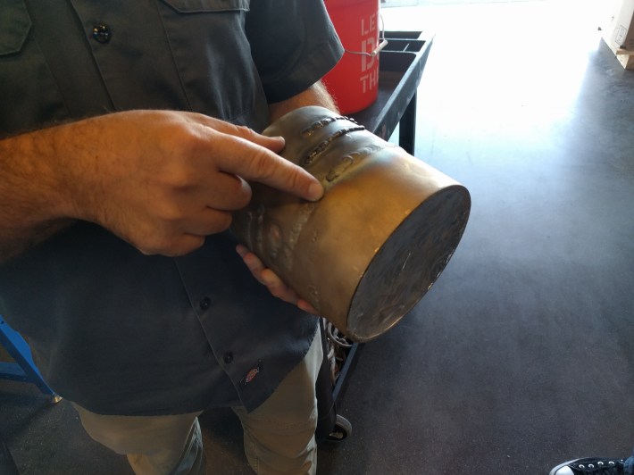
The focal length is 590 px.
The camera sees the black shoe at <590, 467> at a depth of 54.6 inches.
